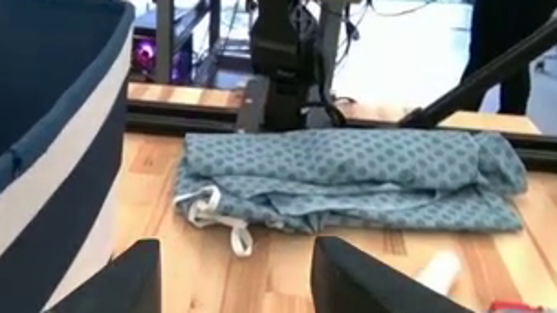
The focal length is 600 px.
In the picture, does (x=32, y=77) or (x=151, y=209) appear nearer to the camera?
(x=32, y=77)

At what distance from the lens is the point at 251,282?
53.5 centimetres

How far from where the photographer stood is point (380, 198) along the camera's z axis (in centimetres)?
65.5

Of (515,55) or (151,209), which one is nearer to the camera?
(151,209)

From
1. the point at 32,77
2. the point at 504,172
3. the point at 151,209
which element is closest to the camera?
the point at 32,77

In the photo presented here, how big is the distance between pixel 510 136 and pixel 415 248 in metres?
0.301

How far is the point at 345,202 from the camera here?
633 millimetres

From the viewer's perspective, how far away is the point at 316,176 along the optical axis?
663mm

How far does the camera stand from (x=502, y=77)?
74.1 cm

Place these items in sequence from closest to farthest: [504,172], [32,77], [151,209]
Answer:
[32,77]
[151,209]
[504,172]

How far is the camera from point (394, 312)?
0.255ft

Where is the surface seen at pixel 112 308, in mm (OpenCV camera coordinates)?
(-21, 19, 73)

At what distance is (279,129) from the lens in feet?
2.543

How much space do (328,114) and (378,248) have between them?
225 millimetres

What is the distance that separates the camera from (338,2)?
2069 millimetres

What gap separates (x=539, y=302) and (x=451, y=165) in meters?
0.186

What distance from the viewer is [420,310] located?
7.9cm

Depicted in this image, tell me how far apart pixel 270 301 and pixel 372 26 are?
141.06 inches

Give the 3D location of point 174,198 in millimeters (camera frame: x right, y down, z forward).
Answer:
(-110, 44, 618)

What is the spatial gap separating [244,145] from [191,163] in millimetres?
71

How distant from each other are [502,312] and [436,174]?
238mm

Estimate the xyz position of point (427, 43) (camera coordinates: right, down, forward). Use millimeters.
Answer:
(867, -675, 3702)
